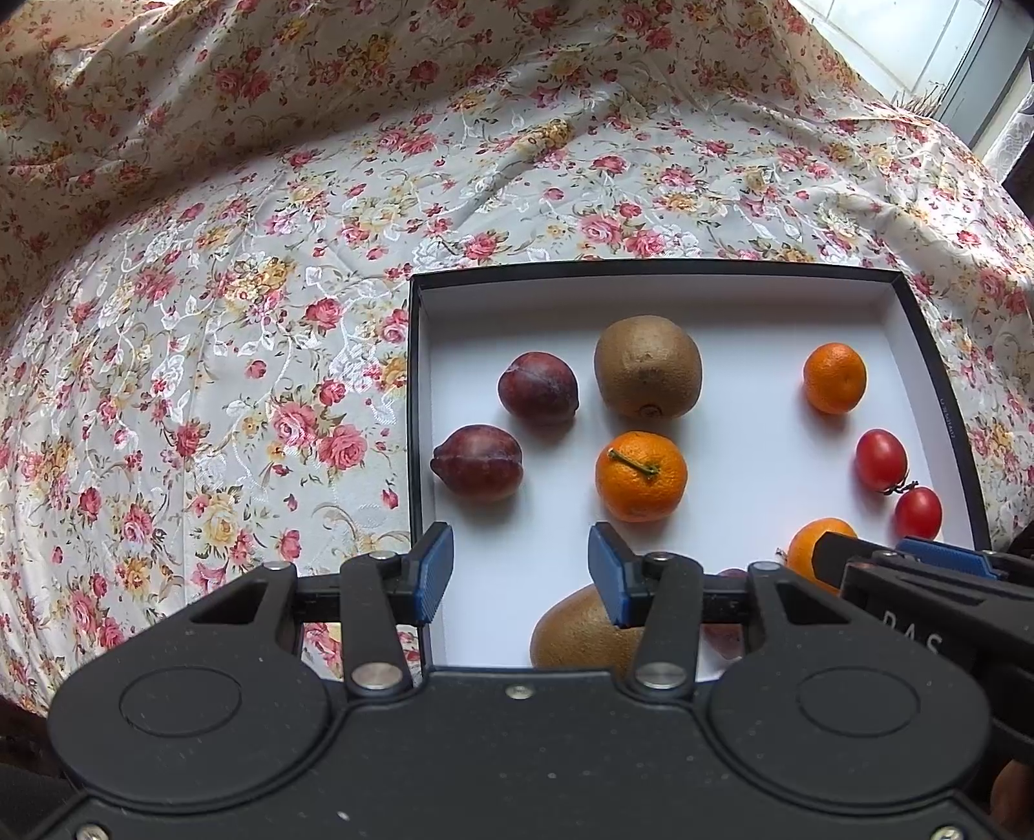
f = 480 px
In this frame rotated by 180 degrees, is the kiwi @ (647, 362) to the left or right of the dark plum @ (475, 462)? -> Left
If I flick the floral cloth @ (206, 319) sideways toward whichever left-or-right border of the image is closest, does it go right or left? -> Left
After a left-right mirror of this image, would the red tomato @ (881, 462) sit in the right or left half? -> Left
If the frame were rotated by two half-turns, where would the dark plum sit relative to the kiwi, left or right? -> Left
Compared with the left side of the image, does the right side show less or more of the floral cloth @ (206, 319)? -> Less
